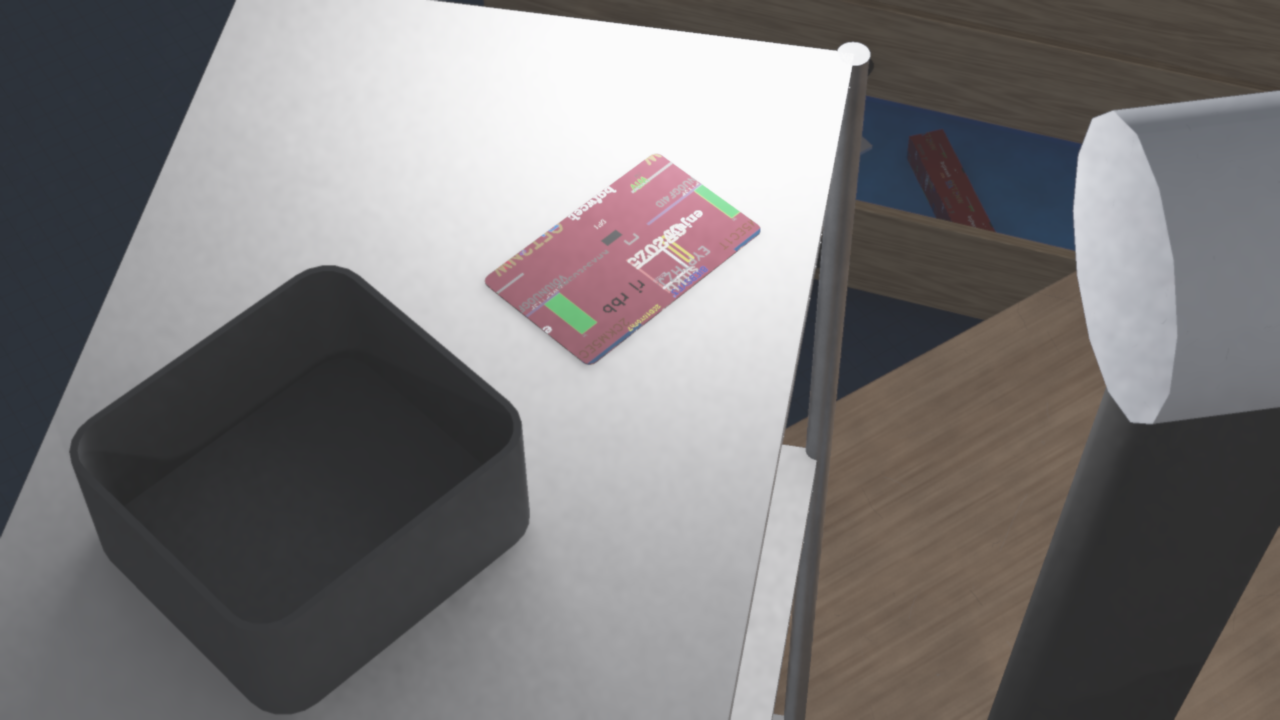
Looking at the spot at <847, 549> and the tray at <305, 485>, what sits nearer the lens is the tray at <305, 485>.
The camera sees the card at <622, 257> at a depth of 77.5 centimetres.
The spot at <841, 32> appears at a camera distance of 230.4 centimetres.
A string stretched from the card at <622, 257> to the tray at <305, 485> would measure 14.0 centimetres.
In this image, the depth of the spot at <800, 629> is roughly 115.4 centimetres.
From the lens, the spot at <810, 652> is about 117.7 centimetres away.
